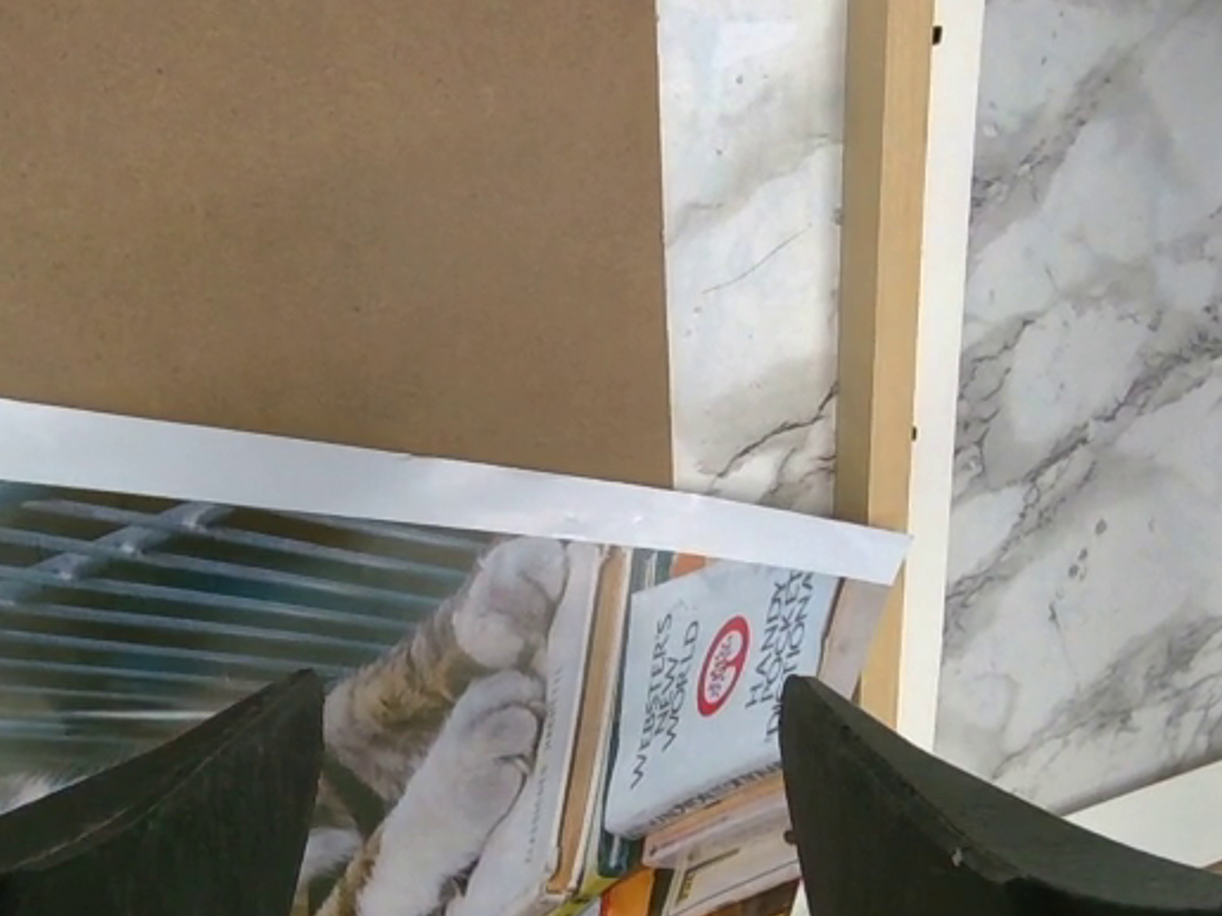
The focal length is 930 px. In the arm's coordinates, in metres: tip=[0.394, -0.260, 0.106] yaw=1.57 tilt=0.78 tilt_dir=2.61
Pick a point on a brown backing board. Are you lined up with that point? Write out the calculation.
Brown backing board: at (359, 221)
Spot straight below the gripper: (404, 589)
Error right in the picture ≈ -0.007 m
Error up in the picture ≈ 0.083 m
Picture right, in the arm's axes = (cos(yaw), sin(yaw)) = (cos(1.57), sin(1.57)) = (0.001, 1.000)
Picture up, in the arm's axes = (-sin(yaw), cos(yaw)) = (-1.000, 0.001)
Move = error right × picture right + error up × picture up = -0.007 × (0.001, 1.000) + 0.083 × (-1.000, 0.001) = (-0.083, -0.007) m
Target = tip + move = (0.394, -0.260) + (-0.083, -0.007) = (0.311, -0.267) m
Length of the move = √((-0.083)² + (-0.007)²) = 0.083 m
Lined up (within 0.02 m)? 0.083 ≥ 0.02, so no
